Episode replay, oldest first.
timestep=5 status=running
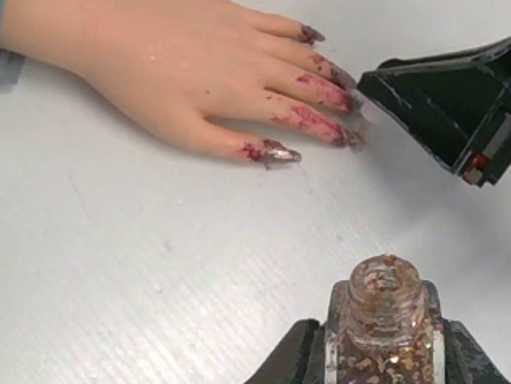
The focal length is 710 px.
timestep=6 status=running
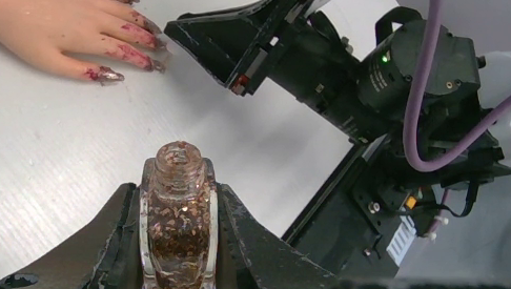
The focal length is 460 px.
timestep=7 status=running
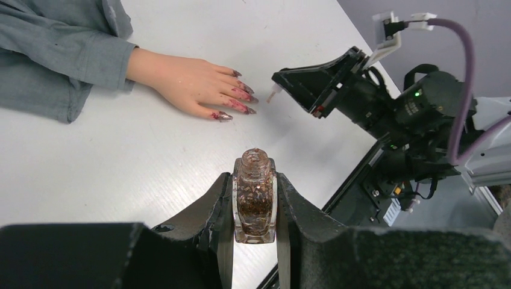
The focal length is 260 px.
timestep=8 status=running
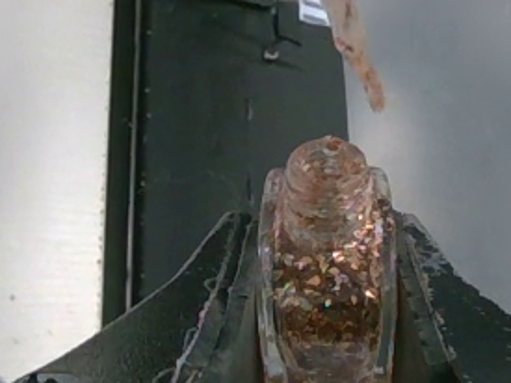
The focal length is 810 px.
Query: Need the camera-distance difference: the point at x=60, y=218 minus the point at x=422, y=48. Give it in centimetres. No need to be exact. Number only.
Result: -15
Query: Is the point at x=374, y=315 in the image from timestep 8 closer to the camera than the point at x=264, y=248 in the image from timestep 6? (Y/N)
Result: N.
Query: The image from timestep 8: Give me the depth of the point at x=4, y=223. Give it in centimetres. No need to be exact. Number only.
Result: 39
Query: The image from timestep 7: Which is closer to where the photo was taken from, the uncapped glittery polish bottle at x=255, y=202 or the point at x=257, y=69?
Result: uncapped glittery polish bottle at x=255, y=202
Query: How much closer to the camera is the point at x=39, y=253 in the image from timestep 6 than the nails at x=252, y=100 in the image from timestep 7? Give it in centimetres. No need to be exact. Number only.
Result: 12
